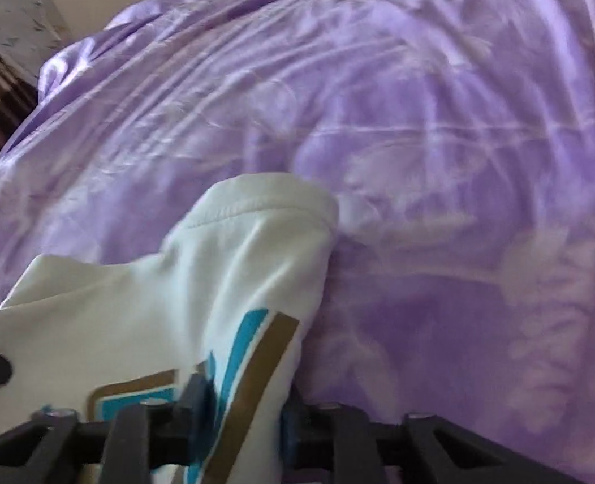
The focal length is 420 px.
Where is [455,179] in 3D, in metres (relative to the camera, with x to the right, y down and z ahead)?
(0.078, -0.032, 0.198)

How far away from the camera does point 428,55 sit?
0.865 feet

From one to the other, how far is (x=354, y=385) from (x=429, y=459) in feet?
0.29

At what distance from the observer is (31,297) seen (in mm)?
204

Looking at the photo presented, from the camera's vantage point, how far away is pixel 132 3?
59.34 inches

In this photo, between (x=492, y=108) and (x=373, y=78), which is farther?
(x=373, y=78)

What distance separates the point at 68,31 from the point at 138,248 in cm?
187.0

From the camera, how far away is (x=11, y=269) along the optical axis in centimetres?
32.3

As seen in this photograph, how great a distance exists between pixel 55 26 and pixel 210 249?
1.94 meters

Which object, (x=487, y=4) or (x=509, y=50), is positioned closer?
(x=509, y=50)

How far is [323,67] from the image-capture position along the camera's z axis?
30.7cm

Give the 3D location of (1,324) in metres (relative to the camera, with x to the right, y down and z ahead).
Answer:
(-0.163, 0.042, 0.189)

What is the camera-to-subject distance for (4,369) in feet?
0.59

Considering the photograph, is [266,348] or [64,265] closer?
[266,348]

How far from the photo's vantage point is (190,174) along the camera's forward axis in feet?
0.94

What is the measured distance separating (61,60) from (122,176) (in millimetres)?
568

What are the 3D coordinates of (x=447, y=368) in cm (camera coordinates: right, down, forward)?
(5.6, 4.4, 14.3)

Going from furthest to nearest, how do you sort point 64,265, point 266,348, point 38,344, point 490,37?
point 490,37 > point 64,265 > point 38,344 > point 266,348

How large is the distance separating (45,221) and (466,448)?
38.6cm

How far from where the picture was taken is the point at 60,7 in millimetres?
1470

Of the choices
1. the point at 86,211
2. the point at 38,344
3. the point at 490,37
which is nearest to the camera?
the point at 38,344

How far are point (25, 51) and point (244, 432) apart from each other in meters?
1.98

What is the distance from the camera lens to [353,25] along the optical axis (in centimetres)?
33.8
